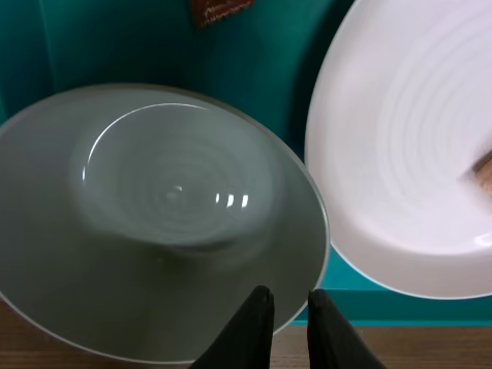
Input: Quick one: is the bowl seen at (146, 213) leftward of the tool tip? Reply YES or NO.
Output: YES.
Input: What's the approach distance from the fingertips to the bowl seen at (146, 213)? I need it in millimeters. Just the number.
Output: 64
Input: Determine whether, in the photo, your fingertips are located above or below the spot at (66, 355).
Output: Above.
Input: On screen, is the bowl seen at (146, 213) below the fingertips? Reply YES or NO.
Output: NO.
